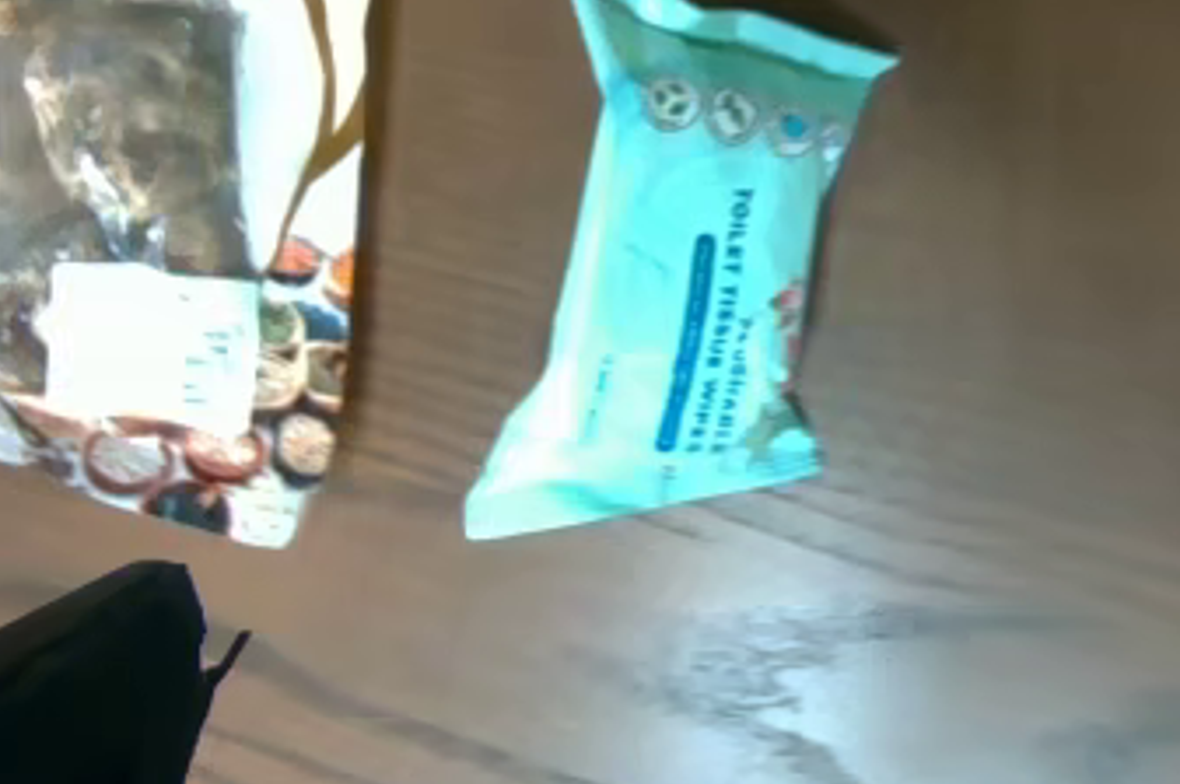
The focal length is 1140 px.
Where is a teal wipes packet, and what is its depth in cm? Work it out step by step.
Position in the image: (656, 421)
Endpoints: (636, 514), (739, 13)
Apparent span = sqrt((739 - 636)**2 + (514 - 13)**2) = 511 px
Real span ~ 11.8 cm
Distance = focal length * real span / apparent span = 1140 * 11.8 / 511 = 26.3 cm
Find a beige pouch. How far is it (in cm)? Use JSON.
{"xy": [71, 313], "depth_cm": 27.8}
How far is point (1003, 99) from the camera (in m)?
0.287
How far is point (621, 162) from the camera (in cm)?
23.8
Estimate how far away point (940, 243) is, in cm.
28.9
